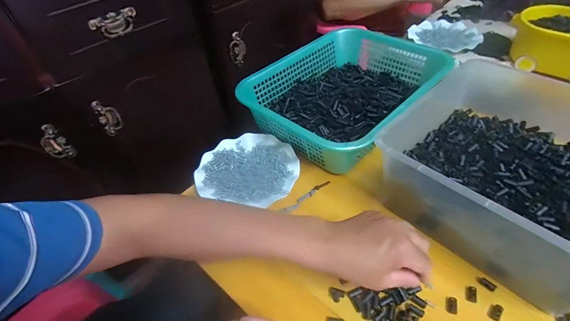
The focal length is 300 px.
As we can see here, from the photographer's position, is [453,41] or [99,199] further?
[453,41]

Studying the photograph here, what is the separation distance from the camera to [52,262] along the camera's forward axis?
0.906 ft

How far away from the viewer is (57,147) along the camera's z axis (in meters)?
0.619

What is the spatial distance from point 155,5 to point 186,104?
0.291 meters

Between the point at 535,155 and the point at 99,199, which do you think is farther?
the point at 535,155

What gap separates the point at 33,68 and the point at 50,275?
1.440 ft

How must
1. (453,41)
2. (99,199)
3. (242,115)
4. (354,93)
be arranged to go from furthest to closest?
(242,115)
(453,41)
(354,93)
(99,199)

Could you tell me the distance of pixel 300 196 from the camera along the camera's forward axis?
1.707 ft

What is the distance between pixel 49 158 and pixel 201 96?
0.393 metres

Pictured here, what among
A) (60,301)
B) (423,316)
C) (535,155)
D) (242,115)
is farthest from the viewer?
(242,115)

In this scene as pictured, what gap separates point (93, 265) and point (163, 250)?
7.0 centimetres

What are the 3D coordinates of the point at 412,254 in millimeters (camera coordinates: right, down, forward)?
(134, 98, 315)

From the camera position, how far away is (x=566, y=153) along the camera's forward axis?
452mm

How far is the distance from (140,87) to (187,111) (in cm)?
19.0

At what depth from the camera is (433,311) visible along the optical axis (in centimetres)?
37.5

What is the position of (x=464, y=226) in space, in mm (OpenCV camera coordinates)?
(248, 91, 415)

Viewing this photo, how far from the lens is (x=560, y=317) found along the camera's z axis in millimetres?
358

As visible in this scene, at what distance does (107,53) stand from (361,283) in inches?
24.34

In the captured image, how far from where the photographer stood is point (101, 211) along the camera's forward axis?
32.0 cm

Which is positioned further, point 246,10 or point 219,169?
point 246,10

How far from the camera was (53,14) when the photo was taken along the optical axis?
506mm

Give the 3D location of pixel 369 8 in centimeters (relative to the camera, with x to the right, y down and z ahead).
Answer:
(26.6, -47.9, 94.8)

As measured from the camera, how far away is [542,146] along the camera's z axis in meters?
0.468
